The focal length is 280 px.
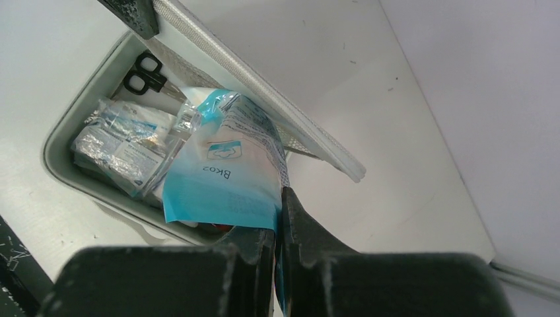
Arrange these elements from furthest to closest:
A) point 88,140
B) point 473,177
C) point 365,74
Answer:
1. point 473,177
2. point 365,74
3. point 88,140

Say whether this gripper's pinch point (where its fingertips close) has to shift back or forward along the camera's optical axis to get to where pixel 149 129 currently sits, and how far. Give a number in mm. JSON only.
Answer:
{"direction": "forward", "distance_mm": 236}

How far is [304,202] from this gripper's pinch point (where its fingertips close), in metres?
0.353

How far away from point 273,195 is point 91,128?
34.0 cm

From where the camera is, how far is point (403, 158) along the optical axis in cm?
56.8

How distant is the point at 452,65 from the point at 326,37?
22.8 centimetres

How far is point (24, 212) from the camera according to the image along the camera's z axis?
363 millimetres

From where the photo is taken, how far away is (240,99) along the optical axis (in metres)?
0.174

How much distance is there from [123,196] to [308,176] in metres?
0.285

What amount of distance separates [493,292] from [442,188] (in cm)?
65.1

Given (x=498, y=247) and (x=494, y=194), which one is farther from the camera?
(x=498, y=247)

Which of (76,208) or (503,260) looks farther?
(503,260)

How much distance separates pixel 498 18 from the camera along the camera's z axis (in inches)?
15.87

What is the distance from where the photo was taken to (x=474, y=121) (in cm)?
52.1

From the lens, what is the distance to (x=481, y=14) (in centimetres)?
41.8

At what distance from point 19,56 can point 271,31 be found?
0.353 meters

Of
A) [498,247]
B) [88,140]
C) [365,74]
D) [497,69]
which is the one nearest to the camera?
[88,140]

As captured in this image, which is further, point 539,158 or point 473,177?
point 473,177

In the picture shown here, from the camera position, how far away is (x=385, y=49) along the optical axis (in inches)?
22.00

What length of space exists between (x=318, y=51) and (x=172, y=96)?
26.5cm

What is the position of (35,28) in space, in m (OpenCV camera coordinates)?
(-0.326, -0.172, 0.371)

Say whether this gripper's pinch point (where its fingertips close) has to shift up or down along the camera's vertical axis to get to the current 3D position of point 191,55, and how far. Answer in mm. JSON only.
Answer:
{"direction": "up", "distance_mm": 82}

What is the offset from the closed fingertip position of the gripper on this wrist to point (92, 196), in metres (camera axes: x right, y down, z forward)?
(-0.211, 0.025, 0.165)

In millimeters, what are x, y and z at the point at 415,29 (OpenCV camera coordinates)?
(245, -238, 518)

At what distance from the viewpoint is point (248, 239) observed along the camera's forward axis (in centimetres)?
8.0

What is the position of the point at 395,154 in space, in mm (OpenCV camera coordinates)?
(223, -9, 561)

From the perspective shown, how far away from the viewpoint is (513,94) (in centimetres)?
44.1
